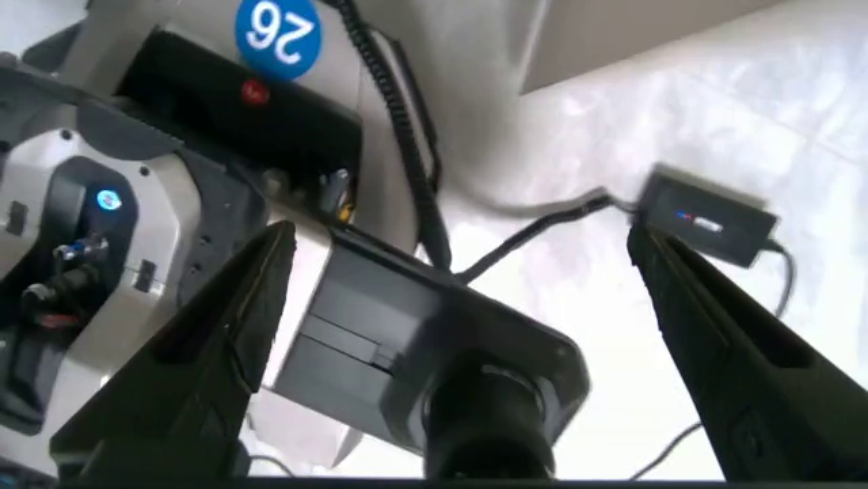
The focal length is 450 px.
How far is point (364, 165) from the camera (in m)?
0.524
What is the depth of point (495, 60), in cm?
70.6
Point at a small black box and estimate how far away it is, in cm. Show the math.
Location: (707, 216)
Opposite edges: (640, 193), (772, 242)
Size in pixels = sqrt((772 - 640)**2 + (242 - 193)**2) = 141 px
True size ~ 22.0 cm
Depth = focal length * true size / size in pixels = 450 * 22.0 / 141 = 70.2 cm
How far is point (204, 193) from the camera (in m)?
0.349
